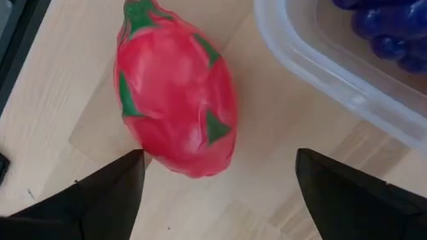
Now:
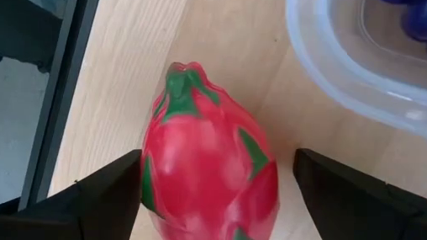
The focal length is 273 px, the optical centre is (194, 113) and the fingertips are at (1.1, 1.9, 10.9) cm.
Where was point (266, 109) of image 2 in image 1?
[226, 54]
